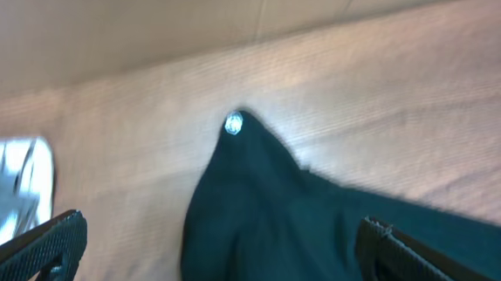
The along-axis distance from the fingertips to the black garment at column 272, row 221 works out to 7.3 inches.
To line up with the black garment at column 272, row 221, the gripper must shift right.
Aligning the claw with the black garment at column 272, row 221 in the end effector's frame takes 2.4 inches to the right and 7.1 inches down.
